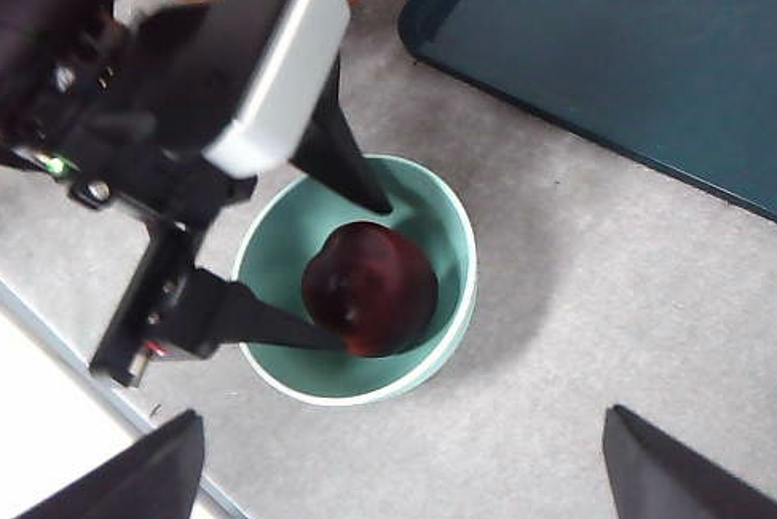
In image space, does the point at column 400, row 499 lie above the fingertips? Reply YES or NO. NO
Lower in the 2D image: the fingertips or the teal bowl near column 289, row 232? the fingertips
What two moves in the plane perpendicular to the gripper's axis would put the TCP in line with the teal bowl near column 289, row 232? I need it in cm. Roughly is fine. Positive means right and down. (-6, 4)
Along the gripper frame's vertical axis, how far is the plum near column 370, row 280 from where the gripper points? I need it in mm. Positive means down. 48
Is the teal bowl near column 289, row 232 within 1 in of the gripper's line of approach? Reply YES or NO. NO
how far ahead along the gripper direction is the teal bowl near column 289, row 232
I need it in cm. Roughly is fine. 23
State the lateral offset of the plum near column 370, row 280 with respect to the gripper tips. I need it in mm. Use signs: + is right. -15
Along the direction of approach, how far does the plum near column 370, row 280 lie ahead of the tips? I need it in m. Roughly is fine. 0.18
